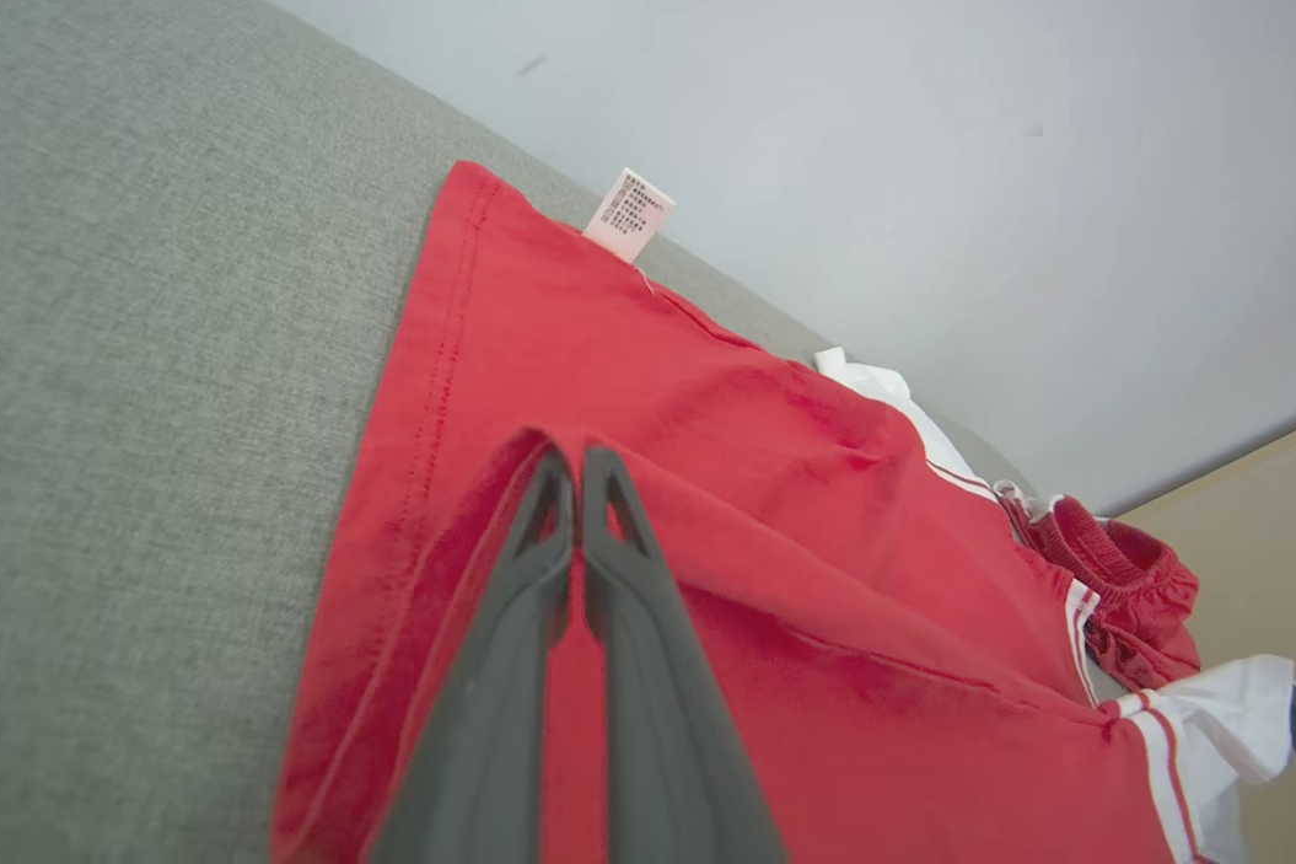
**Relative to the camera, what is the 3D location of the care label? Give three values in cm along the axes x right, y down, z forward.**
(2.3, -9.0, 22.9)

